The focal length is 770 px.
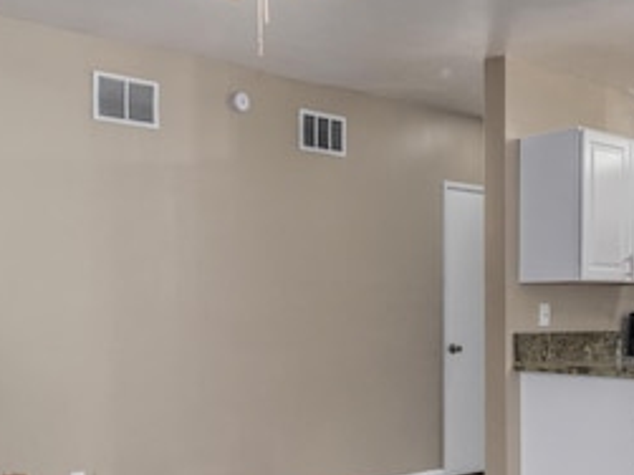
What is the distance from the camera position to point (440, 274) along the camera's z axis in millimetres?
5548

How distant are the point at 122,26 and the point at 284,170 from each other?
1374 millimetres

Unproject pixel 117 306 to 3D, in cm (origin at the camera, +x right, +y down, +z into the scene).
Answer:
(-100, 35, 375)

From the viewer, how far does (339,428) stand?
4825mm

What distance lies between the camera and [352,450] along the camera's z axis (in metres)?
4.89

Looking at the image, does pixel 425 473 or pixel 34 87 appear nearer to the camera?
pixel 34 87

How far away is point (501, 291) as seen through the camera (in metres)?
4.37

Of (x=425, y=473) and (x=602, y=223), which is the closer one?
(x=602, y=223)

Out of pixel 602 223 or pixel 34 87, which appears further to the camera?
pixel 602 223

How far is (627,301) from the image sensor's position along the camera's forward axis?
5.19m

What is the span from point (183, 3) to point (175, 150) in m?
0.89

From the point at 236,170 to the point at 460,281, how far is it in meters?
2.06

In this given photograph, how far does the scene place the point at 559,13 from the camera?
151 inches

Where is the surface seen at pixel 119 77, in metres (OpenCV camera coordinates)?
(-1.00, -0.81, 3.82)

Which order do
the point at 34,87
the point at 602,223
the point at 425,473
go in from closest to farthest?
1. the point at 34,87
2. the point at 602,223
3. the point at 425,473

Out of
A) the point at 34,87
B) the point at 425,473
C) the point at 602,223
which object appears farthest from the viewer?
the point at 425,473

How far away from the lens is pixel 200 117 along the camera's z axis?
4.18 m

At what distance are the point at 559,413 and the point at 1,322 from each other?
282 centimetres

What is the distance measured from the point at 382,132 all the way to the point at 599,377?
1964mm

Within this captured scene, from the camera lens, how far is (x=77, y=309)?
3.59m

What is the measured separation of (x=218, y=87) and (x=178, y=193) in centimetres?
65

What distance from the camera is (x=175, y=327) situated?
3.99m

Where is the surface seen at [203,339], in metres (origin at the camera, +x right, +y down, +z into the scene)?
(-0.62, 0.55, 4.11)
